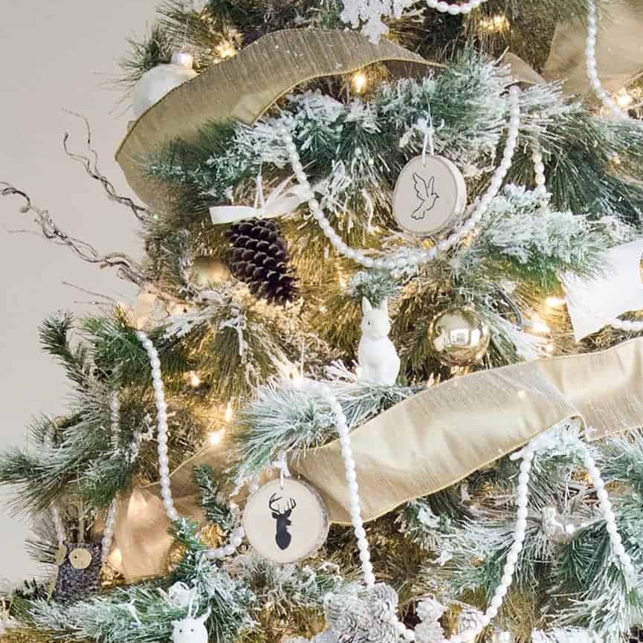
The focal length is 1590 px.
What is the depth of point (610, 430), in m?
1.529
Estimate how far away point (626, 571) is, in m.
1.457
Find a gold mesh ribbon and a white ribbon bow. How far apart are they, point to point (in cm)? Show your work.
Gold mesh ribbon: pixel (485, 426), depth ~ 145.0 cm
White ribbon bow: pixel (265, 204), depth ~ 151.9 cm
Difference in the image plane ~ 29.7 cm
Depth difference = 151.9 - 145.0 = 6.9 cm
Total distance = sqrt(difference in the image plane**2 + depth difference**2) = sqrt(29.7**2 + 6.9**2) = 30.5 cm
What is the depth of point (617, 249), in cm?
157.3
